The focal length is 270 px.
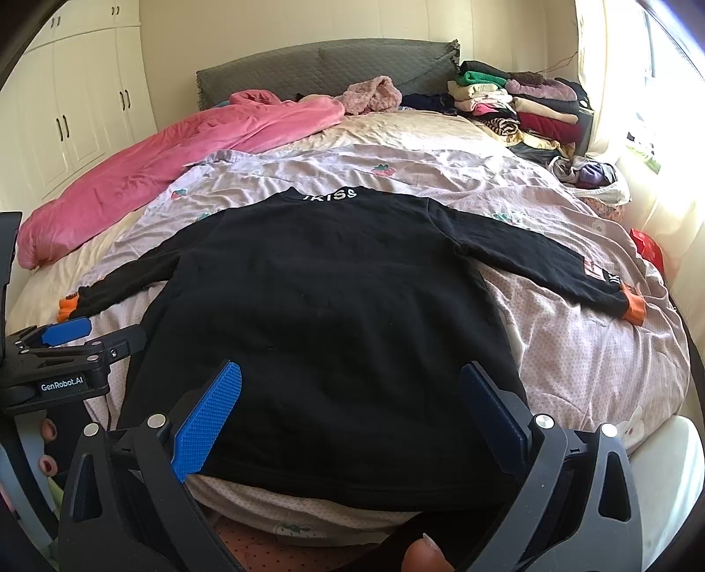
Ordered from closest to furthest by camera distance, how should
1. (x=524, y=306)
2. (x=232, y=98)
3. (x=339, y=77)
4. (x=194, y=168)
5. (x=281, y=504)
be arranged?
(x=281, y=504) → (x=524, y=306) → (x=194, y=168) → (x=232, y=98) → (x=339, y=77)

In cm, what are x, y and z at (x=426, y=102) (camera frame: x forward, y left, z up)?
(151.9, -53.4, 131.2)

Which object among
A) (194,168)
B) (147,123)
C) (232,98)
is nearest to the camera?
(194,168)

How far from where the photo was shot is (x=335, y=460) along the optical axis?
7.24 inches

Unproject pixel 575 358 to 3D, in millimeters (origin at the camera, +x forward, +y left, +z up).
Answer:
(199, -230, -72)

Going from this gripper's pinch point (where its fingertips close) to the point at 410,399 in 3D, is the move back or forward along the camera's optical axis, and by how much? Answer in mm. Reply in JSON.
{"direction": "forward", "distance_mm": 80}

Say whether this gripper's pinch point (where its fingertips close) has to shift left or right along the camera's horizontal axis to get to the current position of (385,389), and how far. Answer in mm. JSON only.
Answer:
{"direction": "right", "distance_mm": 29}

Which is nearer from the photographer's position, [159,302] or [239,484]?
[239,484]

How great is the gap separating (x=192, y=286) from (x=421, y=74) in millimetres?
2133

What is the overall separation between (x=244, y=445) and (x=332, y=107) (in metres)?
1.35

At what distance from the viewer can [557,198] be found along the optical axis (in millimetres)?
429

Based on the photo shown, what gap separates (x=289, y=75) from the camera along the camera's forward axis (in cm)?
159.2

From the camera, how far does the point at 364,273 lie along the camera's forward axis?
311 millimetres

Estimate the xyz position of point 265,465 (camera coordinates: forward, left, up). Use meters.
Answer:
(0.188, 0.073, -0.152)

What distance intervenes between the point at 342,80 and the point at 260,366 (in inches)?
84.23

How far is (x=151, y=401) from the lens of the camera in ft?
0.65

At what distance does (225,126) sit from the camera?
820 mm

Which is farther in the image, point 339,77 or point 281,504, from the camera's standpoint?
point 339,77

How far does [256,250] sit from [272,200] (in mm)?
139

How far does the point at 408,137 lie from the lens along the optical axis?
88.3cm

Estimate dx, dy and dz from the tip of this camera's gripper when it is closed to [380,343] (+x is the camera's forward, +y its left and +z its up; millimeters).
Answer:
(112, -26, -13)

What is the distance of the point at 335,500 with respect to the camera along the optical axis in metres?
0.18

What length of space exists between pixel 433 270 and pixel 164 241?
45.8 cm

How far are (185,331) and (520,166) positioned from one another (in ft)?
2.74

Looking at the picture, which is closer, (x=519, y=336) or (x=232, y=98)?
(x=519, y=336)

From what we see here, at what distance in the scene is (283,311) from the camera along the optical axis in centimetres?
27.0

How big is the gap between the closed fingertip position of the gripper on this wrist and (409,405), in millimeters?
109
